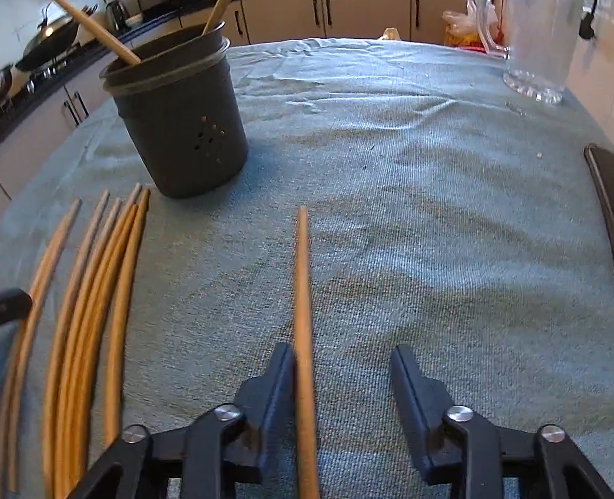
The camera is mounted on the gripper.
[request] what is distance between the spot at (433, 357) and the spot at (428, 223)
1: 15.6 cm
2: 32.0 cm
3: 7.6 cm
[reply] 3
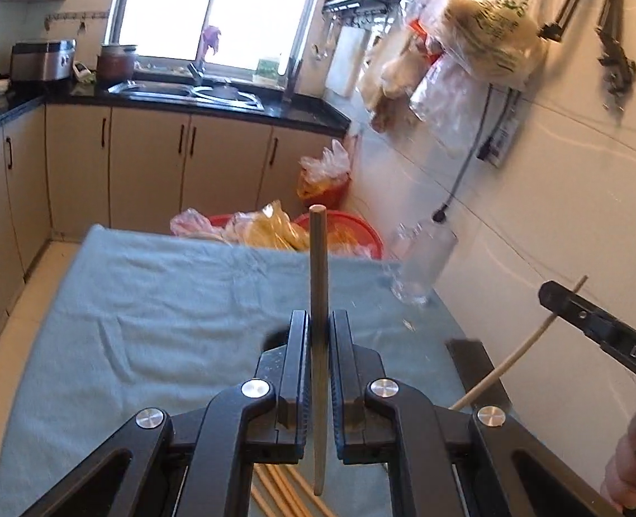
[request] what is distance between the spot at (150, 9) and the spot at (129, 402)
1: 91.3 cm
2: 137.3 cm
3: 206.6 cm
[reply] 3
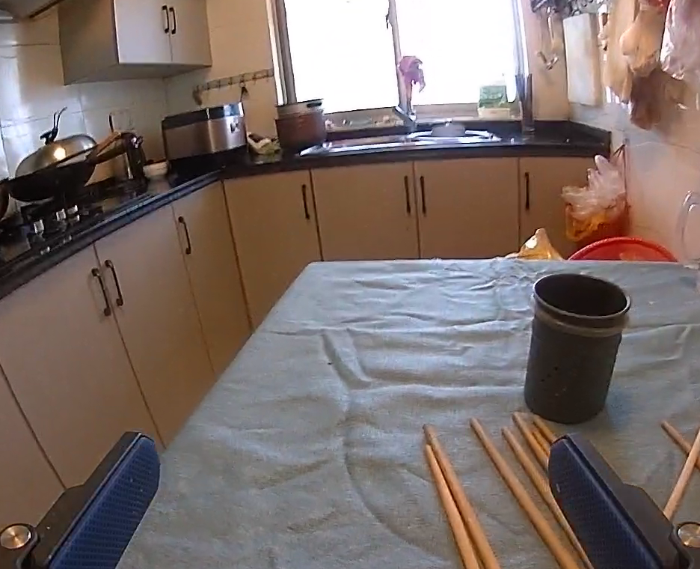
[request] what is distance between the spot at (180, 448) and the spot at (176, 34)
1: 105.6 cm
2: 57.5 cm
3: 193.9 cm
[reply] 3
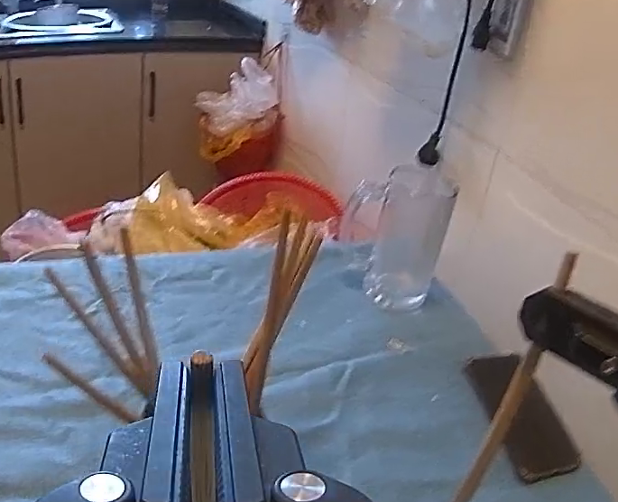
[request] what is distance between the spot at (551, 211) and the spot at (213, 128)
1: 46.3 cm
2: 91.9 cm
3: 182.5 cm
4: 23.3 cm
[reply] 2
